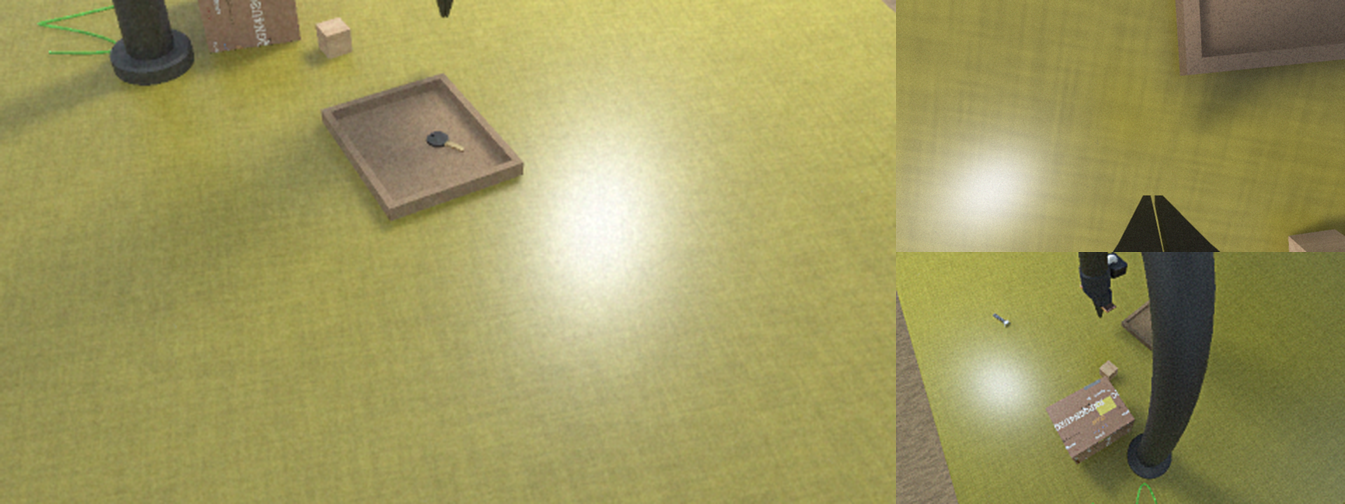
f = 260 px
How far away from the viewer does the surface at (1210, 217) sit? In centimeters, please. About 16.3 cm from the camera.
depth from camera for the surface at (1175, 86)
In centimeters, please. It's roughly 15.0 cm from the lens.
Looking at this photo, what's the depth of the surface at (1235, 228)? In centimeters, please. The surface at (1235, 228) sits about 16.5 cm away.
